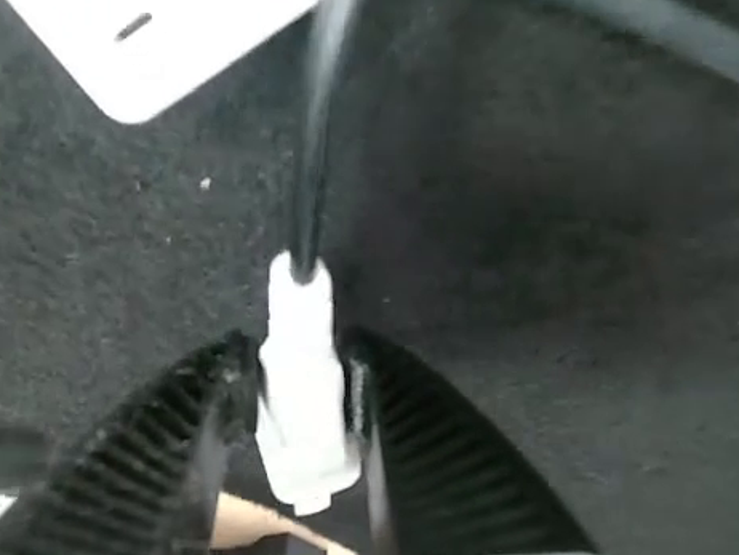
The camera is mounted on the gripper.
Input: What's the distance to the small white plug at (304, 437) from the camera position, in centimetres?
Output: Its depth is about 12.3 cm.
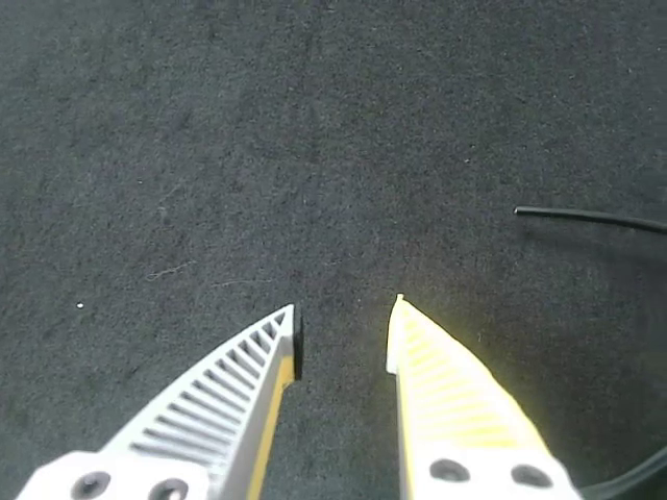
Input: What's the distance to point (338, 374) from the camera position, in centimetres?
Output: Its depth is about 17.5 cm.
